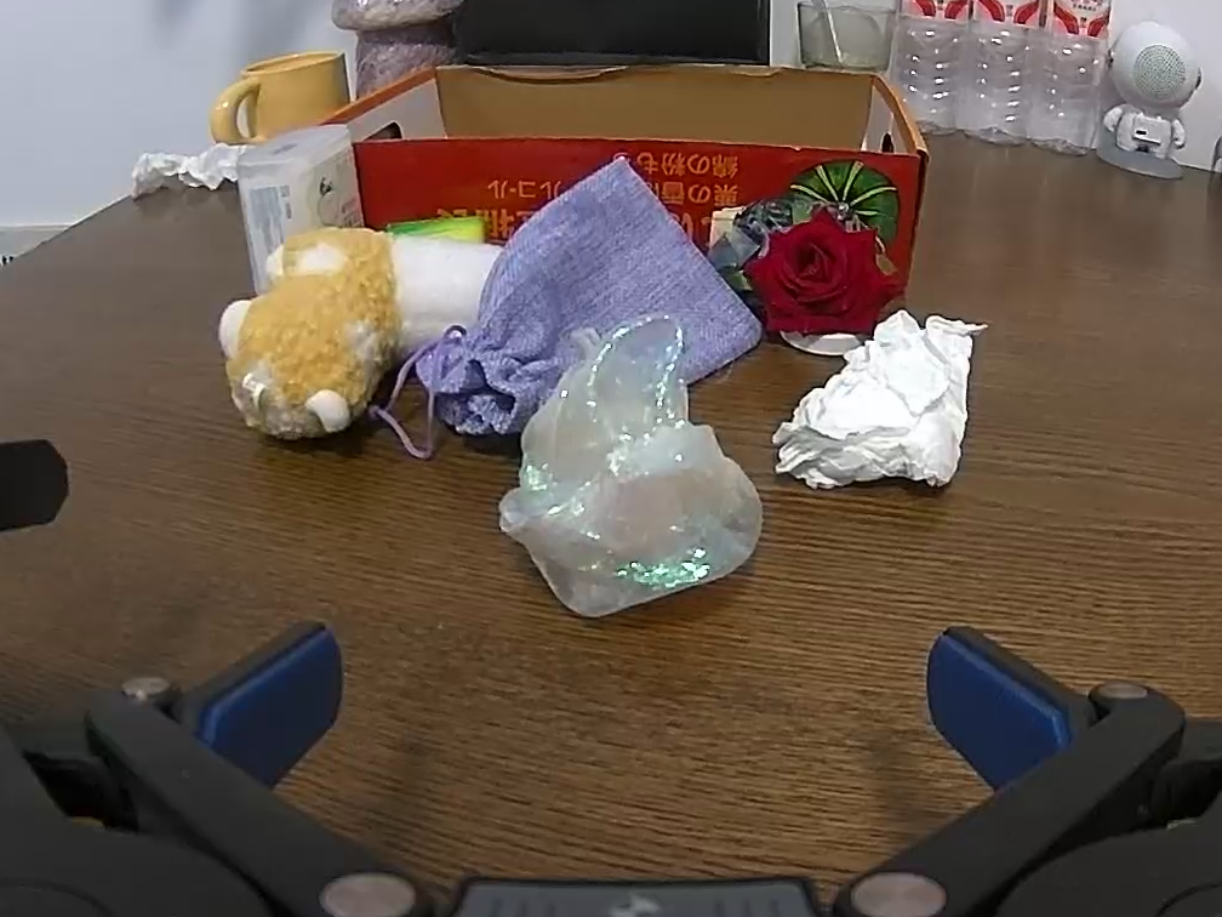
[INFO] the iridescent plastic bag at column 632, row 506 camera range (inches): 9
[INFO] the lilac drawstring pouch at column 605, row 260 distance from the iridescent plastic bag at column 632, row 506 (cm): 16
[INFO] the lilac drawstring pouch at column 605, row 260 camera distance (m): 0.35
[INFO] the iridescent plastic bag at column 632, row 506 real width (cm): 6
